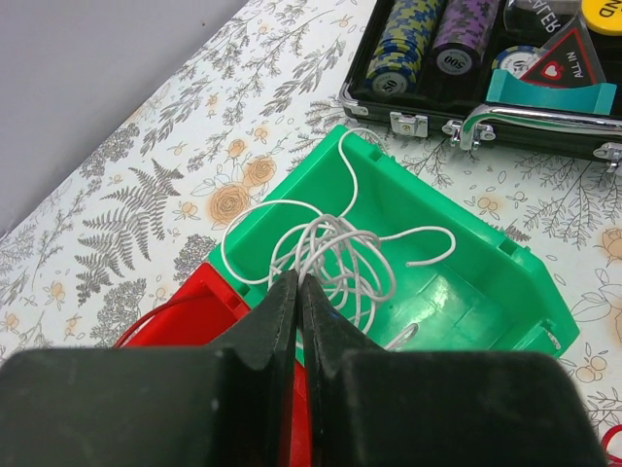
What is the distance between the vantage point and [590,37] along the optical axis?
0.897 ft

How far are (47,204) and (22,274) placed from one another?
7.9 cm

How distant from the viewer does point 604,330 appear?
0.232m

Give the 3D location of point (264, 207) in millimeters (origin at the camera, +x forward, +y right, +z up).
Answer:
(237, -24, 18)

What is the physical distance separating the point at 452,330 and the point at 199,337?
0.172m

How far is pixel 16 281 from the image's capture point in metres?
0.388

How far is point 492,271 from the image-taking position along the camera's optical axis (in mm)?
214

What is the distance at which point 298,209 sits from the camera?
0.822 ft

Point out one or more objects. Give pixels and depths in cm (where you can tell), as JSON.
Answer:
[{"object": "white cable", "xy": [340, 255]}, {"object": "green bin", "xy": [486, 292], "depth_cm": 25.0}]

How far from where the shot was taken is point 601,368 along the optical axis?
0.226 m

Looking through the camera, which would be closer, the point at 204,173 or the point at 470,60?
the point at 470,60

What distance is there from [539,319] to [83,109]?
439 mm

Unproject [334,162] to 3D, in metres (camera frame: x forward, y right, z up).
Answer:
(0.244, 0.020, 0.047)

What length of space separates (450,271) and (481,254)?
0.197 ft

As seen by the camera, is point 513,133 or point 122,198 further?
point 122,198

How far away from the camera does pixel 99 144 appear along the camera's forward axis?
42.8cm

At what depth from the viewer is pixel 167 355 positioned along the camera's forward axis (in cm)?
3.4

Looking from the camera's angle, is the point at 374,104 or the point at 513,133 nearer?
the point at 513,133
